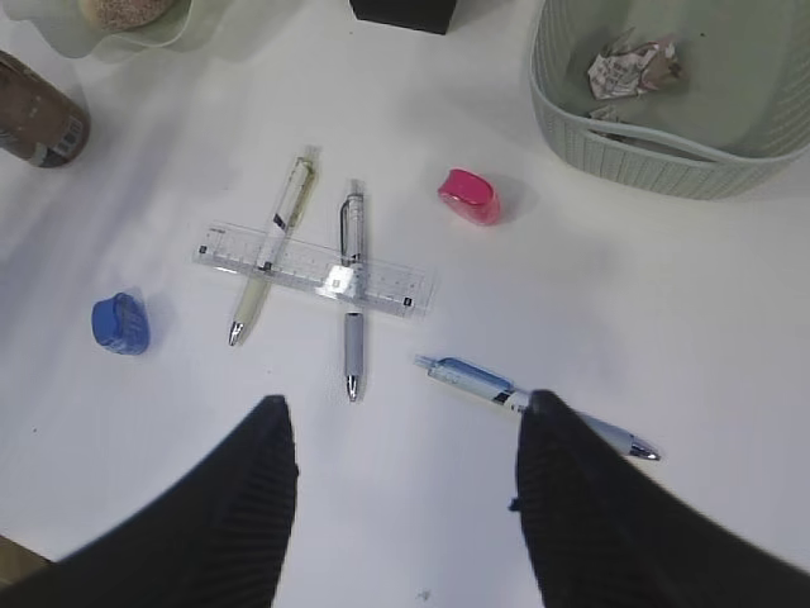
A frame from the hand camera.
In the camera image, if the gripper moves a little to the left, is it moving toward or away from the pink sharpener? away from
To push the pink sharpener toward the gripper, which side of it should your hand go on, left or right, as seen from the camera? right
